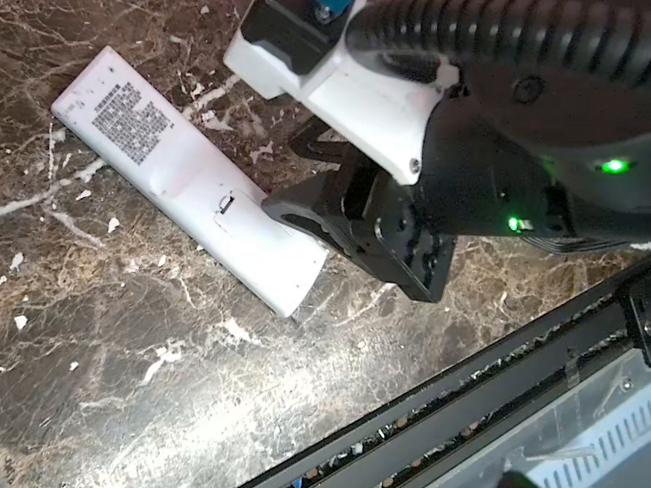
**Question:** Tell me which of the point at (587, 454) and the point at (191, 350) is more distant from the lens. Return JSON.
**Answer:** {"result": "point at (587, 454)"}

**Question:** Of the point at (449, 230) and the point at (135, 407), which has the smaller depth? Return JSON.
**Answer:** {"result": "point at (449, 230)"}

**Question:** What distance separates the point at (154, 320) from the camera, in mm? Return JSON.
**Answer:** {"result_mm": 285}

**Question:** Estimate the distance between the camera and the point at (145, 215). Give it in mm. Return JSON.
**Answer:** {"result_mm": 286}

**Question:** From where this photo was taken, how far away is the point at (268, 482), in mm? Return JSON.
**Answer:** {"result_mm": 315}

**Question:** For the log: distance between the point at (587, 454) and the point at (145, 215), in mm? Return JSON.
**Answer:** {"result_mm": 387}

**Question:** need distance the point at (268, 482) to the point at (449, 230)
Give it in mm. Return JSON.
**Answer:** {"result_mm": 191}

